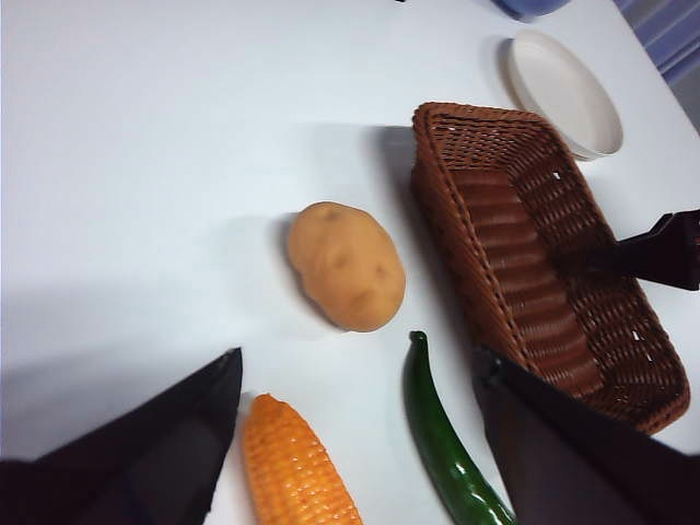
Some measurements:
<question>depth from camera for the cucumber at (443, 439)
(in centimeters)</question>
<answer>31.8 cm</answer>
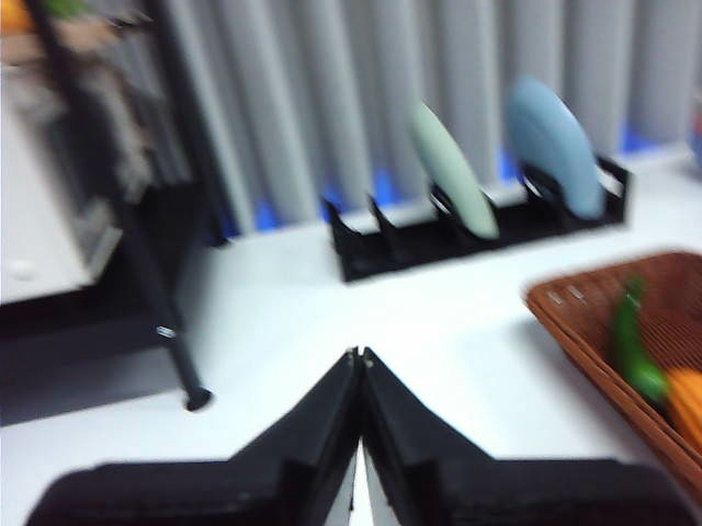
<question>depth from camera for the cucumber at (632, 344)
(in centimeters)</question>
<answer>42.7 cm</answer>
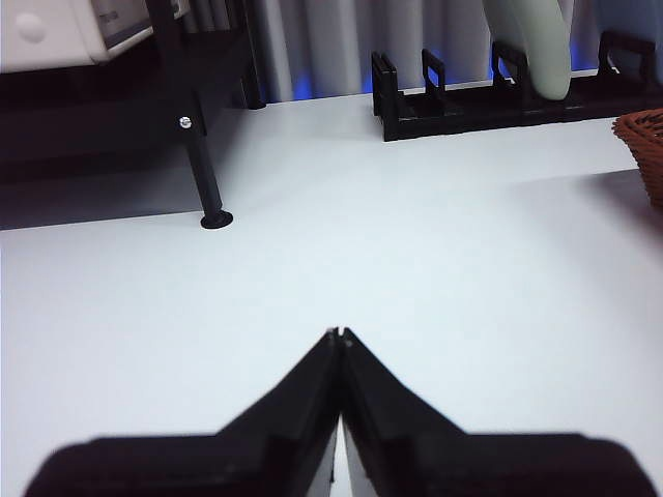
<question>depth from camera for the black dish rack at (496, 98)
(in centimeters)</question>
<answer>59.0 cm</answer>
